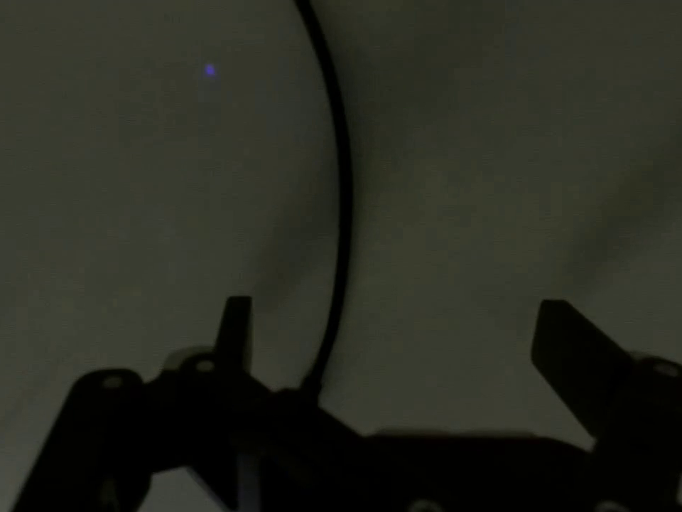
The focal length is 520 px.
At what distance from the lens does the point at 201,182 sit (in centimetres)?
15.3

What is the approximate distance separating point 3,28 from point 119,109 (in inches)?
1.38

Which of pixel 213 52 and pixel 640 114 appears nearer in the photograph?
pixel 213 52

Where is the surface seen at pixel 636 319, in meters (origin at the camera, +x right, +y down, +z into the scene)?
(0.101, 0.022, 0.186)

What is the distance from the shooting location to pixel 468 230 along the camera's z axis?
168mm

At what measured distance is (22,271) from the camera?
15.4 cm

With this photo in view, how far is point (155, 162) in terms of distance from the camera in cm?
14.9

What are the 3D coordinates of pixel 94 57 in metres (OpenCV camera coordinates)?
(-0.068, -0.054, 0.139)

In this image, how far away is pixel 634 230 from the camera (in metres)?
0.175

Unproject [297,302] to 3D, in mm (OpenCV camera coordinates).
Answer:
(-14, 15, 169)

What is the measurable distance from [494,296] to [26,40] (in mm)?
159

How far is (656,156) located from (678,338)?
6.7 centimetres

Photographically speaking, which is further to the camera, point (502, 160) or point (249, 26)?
point (502, 160)

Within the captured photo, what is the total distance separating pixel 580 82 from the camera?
6.21 inches

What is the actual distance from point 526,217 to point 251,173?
0.087m

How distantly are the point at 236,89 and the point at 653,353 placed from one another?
0.167 meters

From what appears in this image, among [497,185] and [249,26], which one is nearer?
[249,26]

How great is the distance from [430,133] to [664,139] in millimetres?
73

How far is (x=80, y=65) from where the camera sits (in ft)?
0.455

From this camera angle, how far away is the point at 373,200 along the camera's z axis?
16.1 cm

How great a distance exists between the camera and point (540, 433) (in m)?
0.196
